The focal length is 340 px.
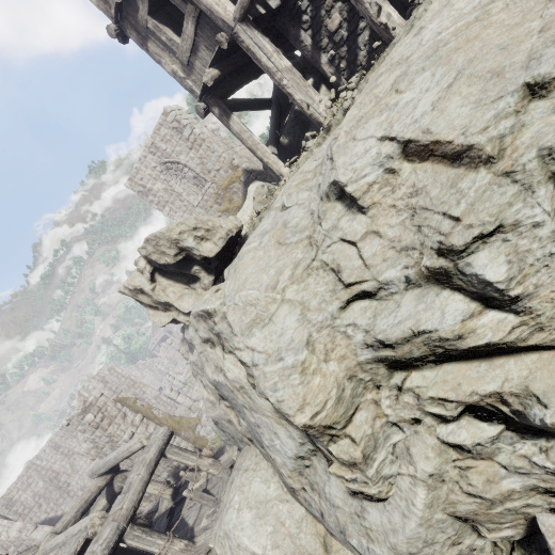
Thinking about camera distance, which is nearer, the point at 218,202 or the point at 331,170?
the point at 331,170

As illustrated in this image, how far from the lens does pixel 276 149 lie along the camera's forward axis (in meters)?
10.1

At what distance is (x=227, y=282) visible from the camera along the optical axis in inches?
268

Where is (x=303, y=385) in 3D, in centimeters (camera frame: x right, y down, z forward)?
(38, 151, 478)

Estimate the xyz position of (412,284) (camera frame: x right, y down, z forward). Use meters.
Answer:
(1.70, 0.08, 4.15)

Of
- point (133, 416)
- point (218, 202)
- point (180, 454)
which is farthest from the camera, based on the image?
point (218, 202)

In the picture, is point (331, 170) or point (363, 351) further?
point (331, 170)

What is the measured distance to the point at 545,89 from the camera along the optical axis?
315cm

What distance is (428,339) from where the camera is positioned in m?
3.95

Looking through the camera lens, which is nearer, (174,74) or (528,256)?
(528,256)

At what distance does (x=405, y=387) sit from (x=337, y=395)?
92cm

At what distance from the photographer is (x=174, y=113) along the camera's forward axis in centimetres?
2054

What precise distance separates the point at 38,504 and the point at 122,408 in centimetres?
2052

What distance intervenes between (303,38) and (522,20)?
23.1ft

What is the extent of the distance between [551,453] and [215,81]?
32.3 feet

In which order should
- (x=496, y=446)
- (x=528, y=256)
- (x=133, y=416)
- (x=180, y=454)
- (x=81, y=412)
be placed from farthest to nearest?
(x=133, y=416) → (x=81, y=412) → (x=180, y=454) → (x=496, y=446) → (x=528, y=256)

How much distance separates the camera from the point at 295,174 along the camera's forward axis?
23.0 ft

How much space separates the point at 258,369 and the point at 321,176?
3.28m

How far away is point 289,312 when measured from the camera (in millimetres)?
5255

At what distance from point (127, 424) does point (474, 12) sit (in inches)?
714

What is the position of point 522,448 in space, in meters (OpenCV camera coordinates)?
(2.99, 2.08, 3.97)

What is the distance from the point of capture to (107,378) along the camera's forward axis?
2820 cm

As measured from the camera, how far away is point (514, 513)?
4.17 metres
